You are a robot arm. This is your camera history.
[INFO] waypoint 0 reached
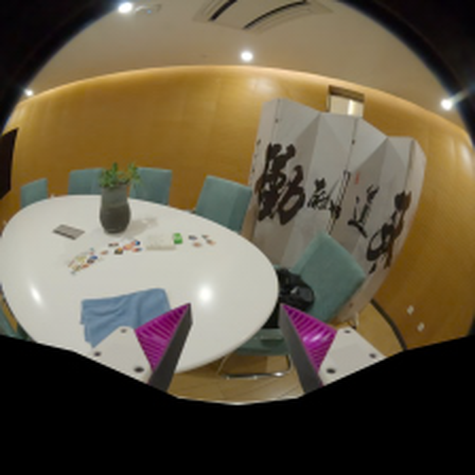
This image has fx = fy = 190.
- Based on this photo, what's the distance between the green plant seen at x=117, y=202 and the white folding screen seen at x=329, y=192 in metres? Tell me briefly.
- Straight line: 1.60 m.
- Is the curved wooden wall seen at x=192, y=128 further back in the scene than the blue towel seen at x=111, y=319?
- yes
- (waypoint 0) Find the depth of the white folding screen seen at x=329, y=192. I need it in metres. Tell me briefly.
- 1.45 m, roughly.
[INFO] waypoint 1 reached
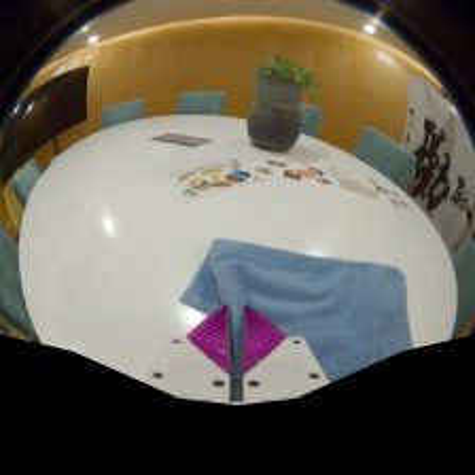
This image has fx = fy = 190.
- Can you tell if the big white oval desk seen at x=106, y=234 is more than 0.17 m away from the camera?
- yes
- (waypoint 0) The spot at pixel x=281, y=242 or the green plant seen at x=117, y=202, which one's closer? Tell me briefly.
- The green plant seen at x=117, y=202.
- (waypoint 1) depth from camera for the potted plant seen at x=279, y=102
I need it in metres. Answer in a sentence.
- It's about 0.48 m away.
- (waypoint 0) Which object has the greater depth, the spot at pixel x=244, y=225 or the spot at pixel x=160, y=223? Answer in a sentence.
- The spot at pixel x=244, y=225 is farther.
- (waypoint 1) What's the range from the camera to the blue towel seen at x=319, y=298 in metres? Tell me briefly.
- Roughly 0.21 m.
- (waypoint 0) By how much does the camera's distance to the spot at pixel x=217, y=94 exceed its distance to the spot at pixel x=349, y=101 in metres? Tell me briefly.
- 0.53 m, approximately.
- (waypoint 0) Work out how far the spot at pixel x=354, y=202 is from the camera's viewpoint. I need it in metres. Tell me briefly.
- Roughly 1.39 m from the viewpoint.
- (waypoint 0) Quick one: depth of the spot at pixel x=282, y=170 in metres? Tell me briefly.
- About 1.59 m.
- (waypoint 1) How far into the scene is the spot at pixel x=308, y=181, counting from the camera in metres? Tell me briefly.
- 0.47 m.
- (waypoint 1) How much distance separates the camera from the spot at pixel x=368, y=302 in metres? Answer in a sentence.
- It's about 0.19 m away.
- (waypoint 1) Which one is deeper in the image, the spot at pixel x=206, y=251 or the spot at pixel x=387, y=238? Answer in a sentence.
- It's the spot at pixel x=387, y=238.
